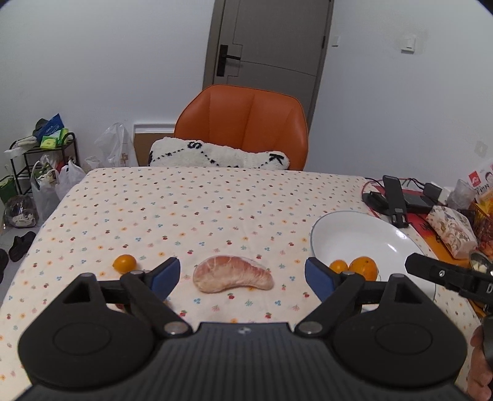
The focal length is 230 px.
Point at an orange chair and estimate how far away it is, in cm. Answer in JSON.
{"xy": [243, 123], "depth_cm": 79.7}
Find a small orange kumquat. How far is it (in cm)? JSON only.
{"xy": [124, 263], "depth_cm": 22.7}
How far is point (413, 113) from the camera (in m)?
0.794
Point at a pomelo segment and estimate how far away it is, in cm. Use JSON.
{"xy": [233, 274], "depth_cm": 24.5}
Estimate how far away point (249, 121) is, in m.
0.795
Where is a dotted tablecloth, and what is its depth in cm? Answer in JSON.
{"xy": [197, 210], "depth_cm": 35.9}
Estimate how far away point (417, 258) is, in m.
0.144
